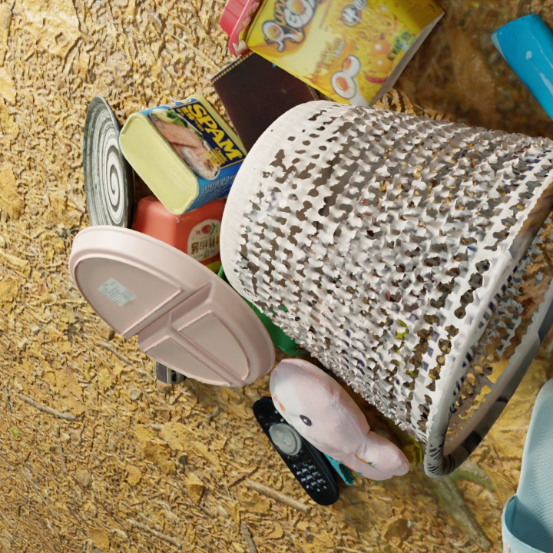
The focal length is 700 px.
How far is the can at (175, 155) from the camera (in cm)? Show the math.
Opposite edges: (149, 108), (222, 197)
Physical size ~ 10.7 cm
Size in the image = sqrt((222 - 149)**2 + (197 - 108)**2) = 115 px
Distance from the camera = focal length * physical size / size in the image = 700 * 10.7 / 115 = 65.1 cm
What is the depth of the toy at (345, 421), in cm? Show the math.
Opposite edges: (278, 363), (388, 479)
Physical size ~ 15.6 cm
Size in the image = sqrt((388 - 278)**2 + (479 - 363)**2) = 160 px
Distance from the camera = focal length * physical size / size in the image = 700 * 15.6 / 160 = 68.2 cm
